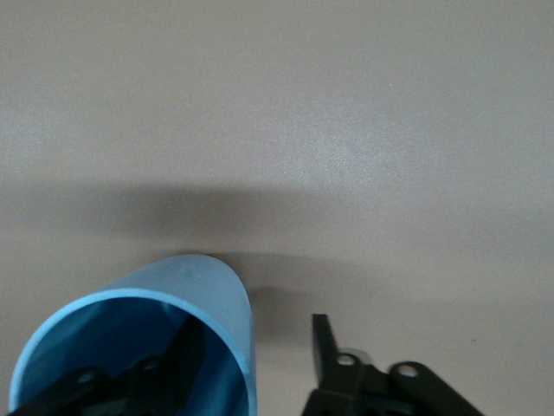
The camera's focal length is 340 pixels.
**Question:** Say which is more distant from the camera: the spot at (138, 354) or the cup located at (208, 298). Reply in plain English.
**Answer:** Between the spot at (138, 354) and the cup located at (208, 298), the object deeper in the scene is the spot at (138, 354).

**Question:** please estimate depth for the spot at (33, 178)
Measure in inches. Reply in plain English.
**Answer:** The spot at (33, 178) has a depth from the camera of 7.7 inches.

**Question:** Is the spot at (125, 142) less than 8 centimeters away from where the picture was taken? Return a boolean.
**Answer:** false

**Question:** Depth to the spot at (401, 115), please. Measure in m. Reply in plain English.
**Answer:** The depth of the spot at (401, 115) is 0.195 meters.

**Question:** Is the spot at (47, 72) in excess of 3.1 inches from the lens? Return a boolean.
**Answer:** true

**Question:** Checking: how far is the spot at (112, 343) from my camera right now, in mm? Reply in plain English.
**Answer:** The spot at (112, 343) sits 159 millimeters from the camera.

